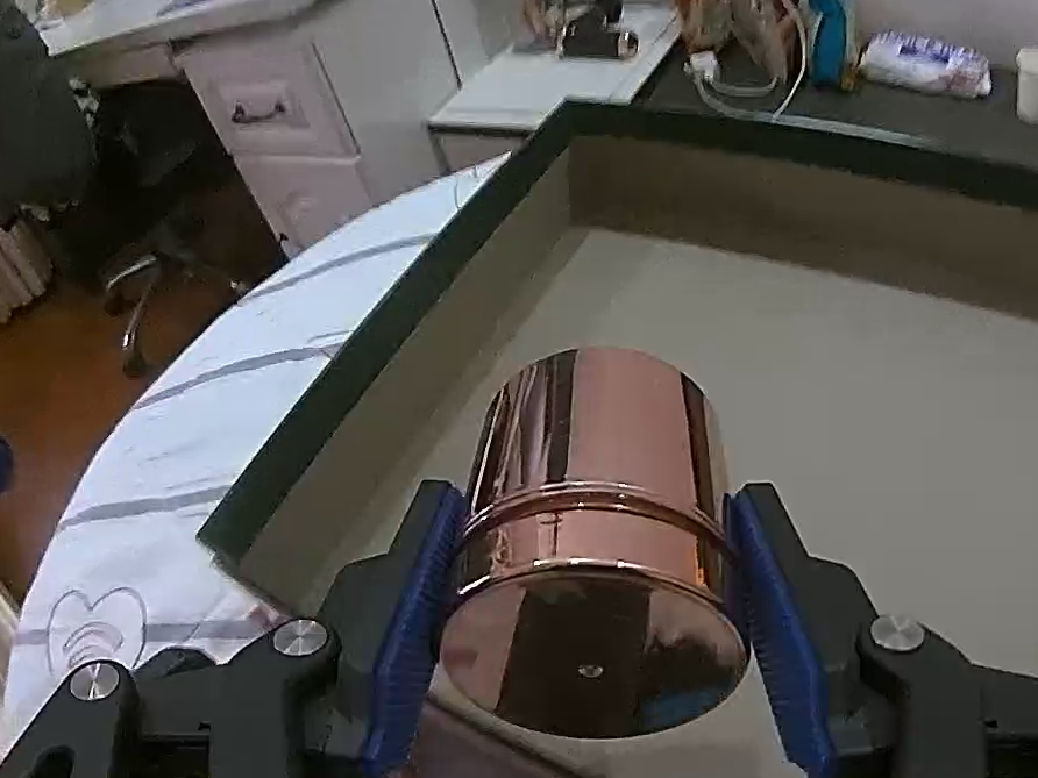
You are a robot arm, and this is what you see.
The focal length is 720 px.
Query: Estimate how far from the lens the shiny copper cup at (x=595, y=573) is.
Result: It's 8.8 centimetres away.
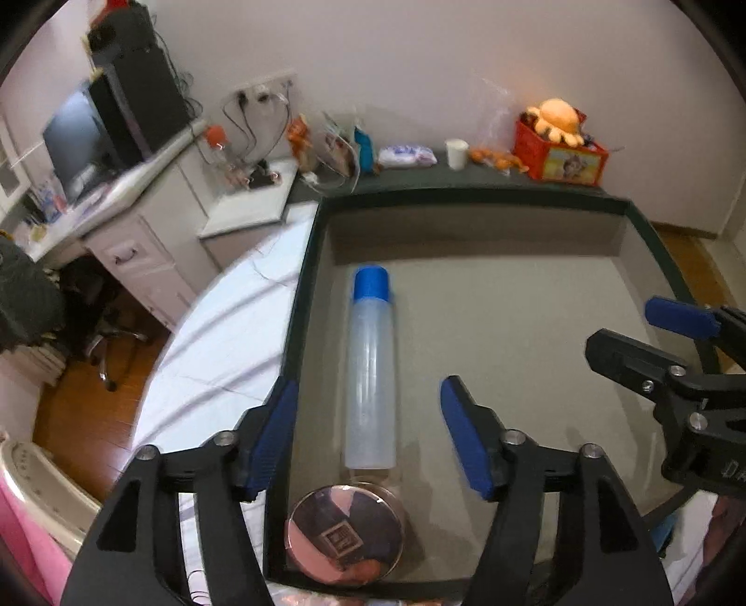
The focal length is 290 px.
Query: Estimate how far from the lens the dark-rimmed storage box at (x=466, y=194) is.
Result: It's 18.9 centimetres away.
